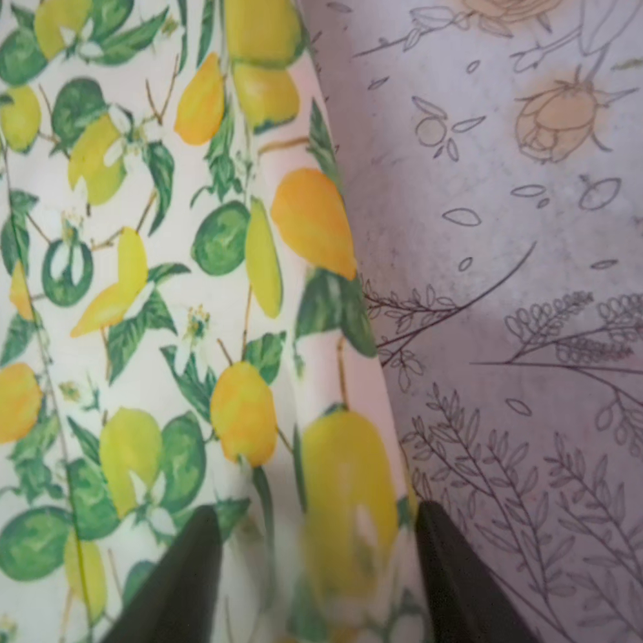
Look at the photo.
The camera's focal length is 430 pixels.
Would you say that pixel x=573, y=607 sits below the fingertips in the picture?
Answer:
yes
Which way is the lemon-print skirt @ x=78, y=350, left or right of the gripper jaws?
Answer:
left
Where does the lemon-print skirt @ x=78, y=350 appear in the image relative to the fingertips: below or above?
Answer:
above
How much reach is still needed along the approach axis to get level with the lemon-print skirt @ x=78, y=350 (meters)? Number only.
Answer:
0.042
